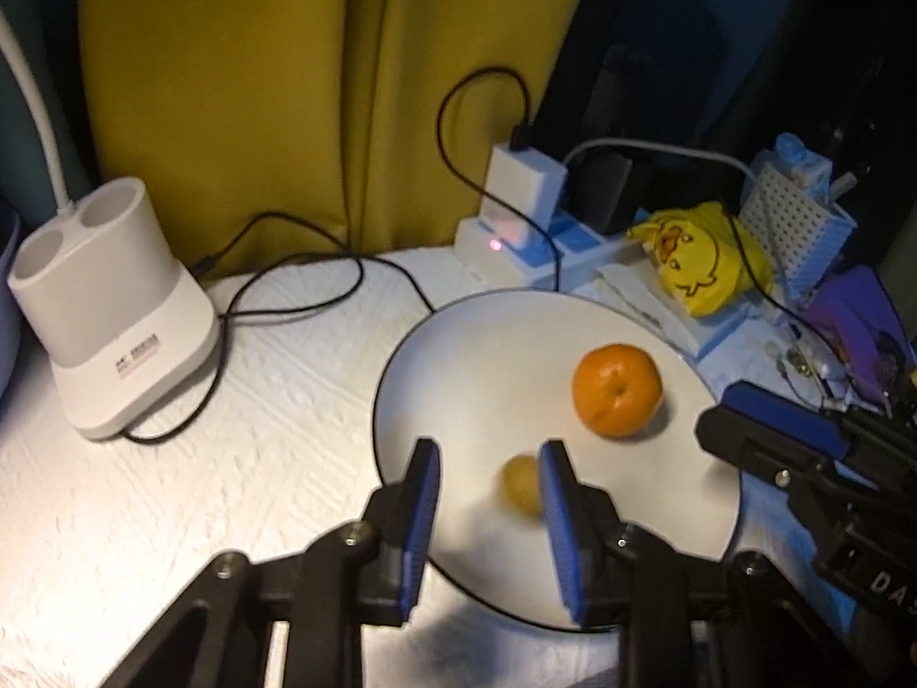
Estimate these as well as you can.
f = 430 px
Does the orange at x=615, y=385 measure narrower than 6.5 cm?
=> Yes
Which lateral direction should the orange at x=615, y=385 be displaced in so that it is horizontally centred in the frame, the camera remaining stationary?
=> left
